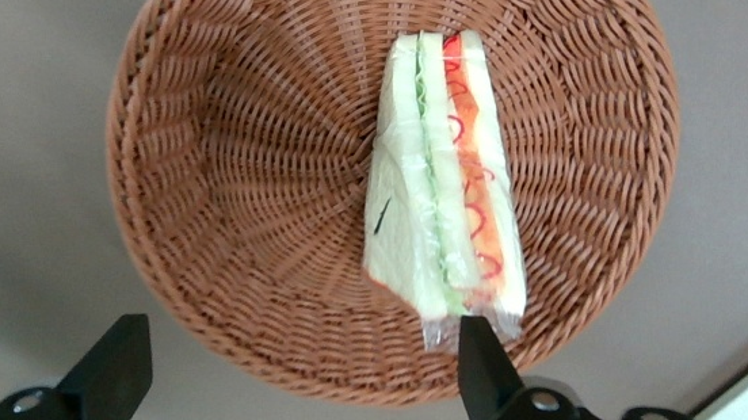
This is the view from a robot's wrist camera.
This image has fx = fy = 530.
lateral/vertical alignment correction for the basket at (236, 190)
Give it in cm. left 5.4, up 0.6
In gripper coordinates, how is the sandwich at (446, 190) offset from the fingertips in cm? right 5.5, up 2.6, forward 7.0
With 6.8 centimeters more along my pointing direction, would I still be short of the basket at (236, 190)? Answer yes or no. Yes
